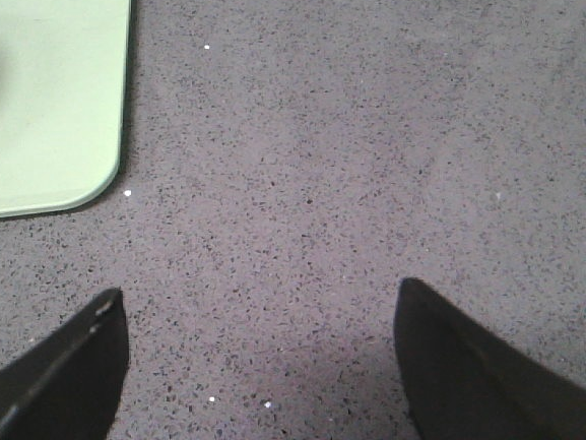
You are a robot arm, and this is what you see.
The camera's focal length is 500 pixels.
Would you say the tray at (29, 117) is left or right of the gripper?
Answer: With the gripper as reference, the tray at (29, 117) sits to the left.
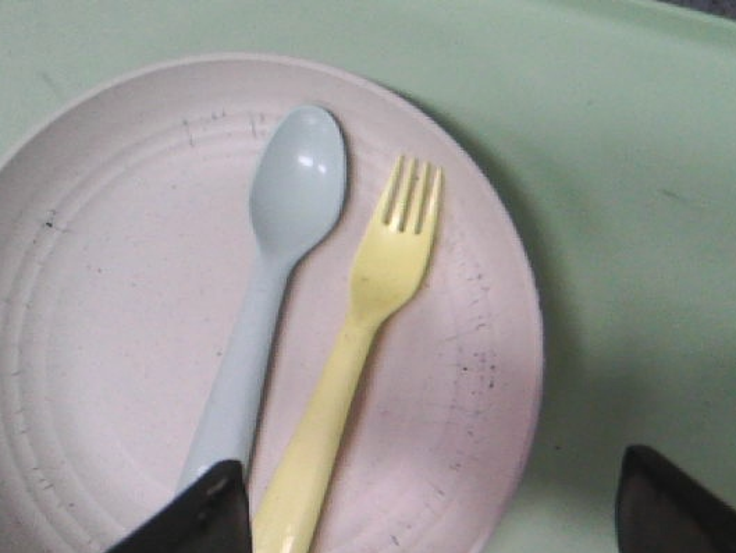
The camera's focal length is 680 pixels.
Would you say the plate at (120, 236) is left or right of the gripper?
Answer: With the gripper as reference, the plate at (120, 236) sits to the left.
